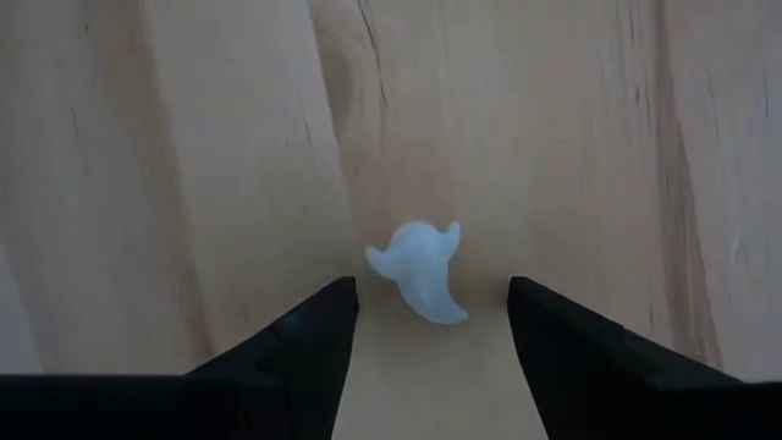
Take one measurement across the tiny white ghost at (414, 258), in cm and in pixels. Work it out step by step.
True span ~ 2.4 cm
Edges: (412, 222), (418, 313)
Span in pixels = sqrt((418 - 412)**2 + (313 - 222)**2) = 91 px
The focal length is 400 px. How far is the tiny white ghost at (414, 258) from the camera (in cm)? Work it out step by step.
Distance from the camera = focal length * true span / span in pixels = 400 * 2.4 / 91 = 10.5 cm
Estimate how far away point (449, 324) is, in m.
0.104
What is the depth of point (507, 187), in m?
0.100
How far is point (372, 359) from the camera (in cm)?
10.4
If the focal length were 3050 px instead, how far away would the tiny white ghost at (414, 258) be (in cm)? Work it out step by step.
Distance from the camera = focal length * true span / span in pixels = 3050 * 2.4 / 91 = 80.4 cm
